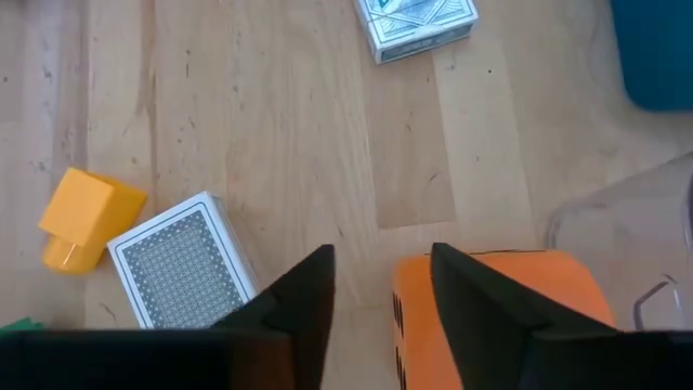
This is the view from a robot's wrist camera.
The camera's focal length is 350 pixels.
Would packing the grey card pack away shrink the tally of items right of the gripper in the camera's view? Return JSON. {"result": "no"}
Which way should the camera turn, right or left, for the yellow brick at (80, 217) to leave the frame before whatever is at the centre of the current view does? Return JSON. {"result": "right"}
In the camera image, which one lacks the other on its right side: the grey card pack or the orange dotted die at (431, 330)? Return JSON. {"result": "the orange dotted die"}
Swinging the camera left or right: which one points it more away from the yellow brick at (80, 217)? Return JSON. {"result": "right"}
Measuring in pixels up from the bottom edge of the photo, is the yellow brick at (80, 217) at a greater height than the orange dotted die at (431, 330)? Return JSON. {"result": "yes"}
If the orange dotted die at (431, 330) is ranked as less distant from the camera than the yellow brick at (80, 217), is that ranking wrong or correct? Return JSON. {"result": "correct"}
